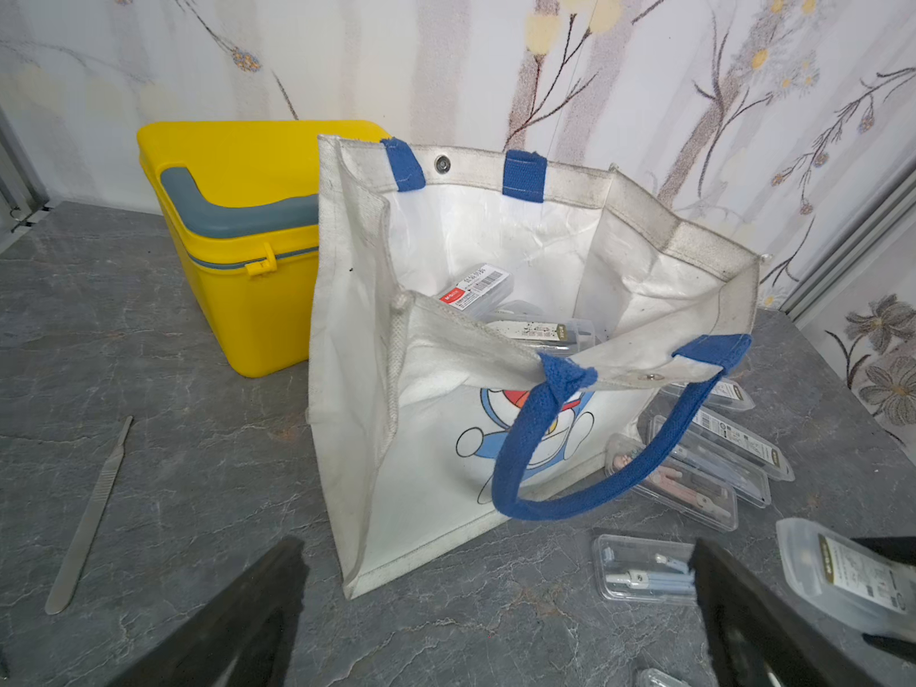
If the gripper wants to steer clear of the canvas bag near 427,477, which way should it move laterally?
right
Horizontally, is the gripper to the left or right of the yellow box near 236,267 in the frame?
right
If someone slid the canvas bag near 427,477 over to the yellow box near 236,267, would it travel up or down in the frame?
up
